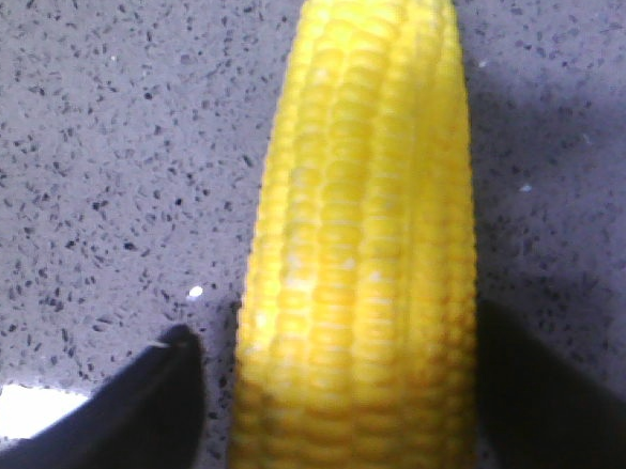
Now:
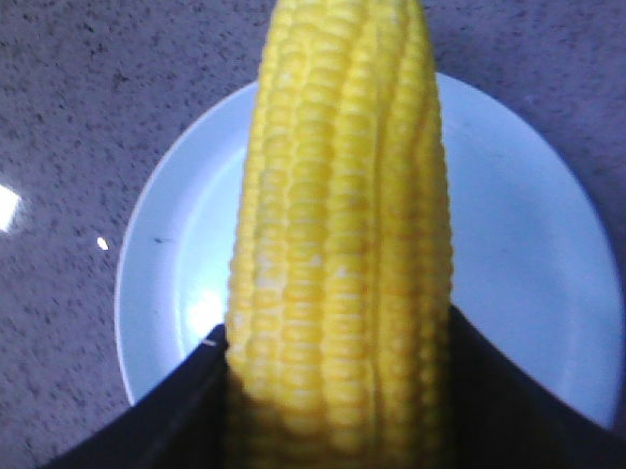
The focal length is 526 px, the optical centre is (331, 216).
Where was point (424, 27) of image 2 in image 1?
moved
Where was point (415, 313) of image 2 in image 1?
moved
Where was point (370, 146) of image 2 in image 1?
moved
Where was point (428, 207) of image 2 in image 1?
moved
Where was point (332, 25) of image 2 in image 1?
moved
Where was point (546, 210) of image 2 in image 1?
out of view
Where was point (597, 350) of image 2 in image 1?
out of view
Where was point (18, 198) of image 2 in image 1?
out of view
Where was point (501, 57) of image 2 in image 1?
out of view
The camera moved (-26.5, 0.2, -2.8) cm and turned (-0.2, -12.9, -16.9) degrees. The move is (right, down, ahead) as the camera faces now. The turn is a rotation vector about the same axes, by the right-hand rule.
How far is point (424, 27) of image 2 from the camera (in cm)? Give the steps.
Match in image 1: it moved, so can't triangulate
Depth by eye ~ 11.3 cm
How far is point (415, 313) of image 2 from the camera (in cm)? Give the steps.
Match in image 1: it moved, so can't triangulate
Depth by eye ~ 9.0 cm
